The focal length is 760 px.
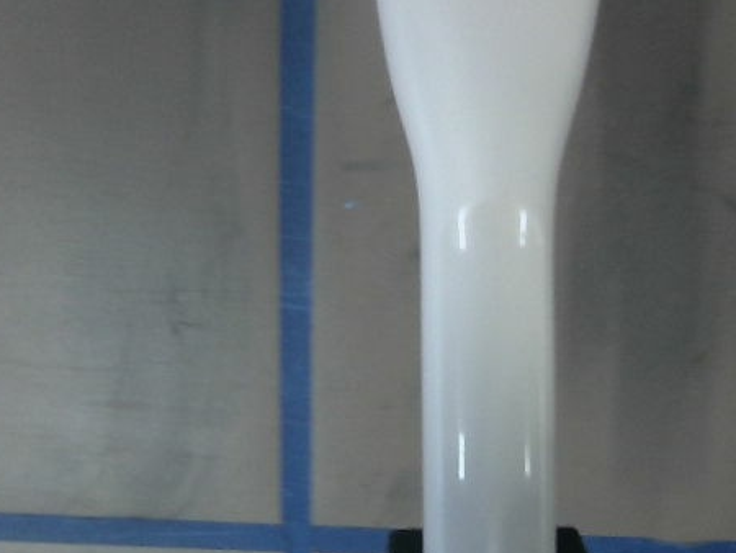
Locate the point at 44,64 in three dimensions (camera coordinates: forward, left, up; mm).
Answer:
(224, 91, 60)

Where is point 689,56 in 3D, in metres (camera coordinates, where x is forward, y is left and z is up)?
(0.211, -0.092, 0.063)

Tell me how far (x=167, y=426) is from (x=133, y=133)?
90mm

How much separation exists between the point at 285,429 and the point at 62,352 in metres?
0.07

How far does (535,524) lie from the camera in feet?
0.42

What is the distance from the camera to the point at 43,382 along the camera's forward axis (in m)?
0.24

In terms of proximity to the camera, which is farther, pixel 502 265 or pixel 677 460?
pixel 677 460

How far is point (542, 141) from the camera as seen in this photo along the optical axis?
0.420ft

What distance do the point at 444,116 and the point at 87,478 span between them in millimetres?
182

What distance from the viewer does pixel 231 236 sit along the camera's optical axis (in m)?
0.23

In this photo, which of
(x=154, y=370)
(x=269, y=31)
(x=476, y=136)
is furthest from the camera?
(x=154, y=370)

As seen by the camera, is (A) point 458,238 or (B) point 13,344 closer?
(A) point 458,238

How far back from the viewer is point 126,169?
22.8 centimetres

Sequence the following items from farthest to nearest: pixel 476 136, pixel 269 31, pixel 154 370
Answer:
1. pixel 154 370
2. pixel 269 31
3. pixel 476 136

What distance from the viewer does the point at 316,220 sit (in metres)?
0.23

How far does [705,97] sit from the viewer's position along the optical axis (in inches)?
8.40

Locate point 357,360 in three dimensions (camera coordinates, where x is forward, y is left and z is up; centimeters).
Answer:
(23.5, 0.3, -2.6)

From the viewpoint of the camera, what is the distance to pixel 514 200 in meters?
0.13

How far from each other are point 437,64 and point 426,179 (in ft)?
0.07

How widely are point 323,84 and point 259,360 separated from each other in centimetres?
8.5

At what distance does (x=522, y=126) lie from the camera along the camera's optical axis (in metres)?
0.13

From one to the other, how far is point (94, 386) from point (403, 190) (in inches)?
4.47

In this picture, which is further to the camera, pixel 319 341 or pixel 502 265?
pixel 319 341
